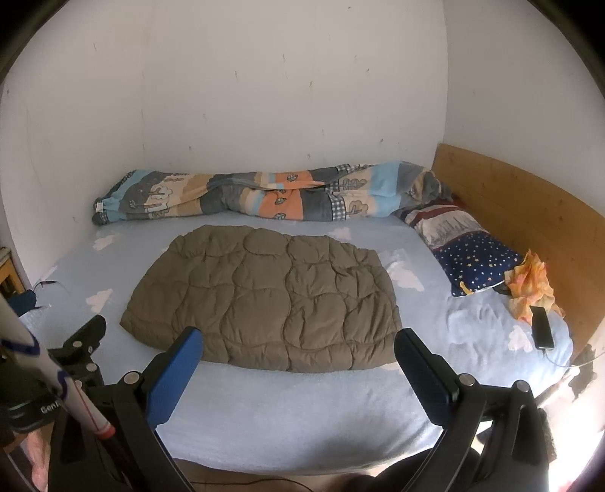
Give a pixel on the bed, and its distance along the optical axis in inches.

<302, 408>, 12.5 inches

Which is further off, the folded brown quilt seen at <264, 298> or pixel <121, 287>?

Pixel <121, 287>.

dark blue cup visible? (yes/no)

No.

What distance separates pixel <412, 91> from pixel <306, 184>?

38.4 inches.

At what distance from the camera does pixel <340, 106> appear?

43.5 inches.

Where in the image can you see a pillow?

<476, 262>

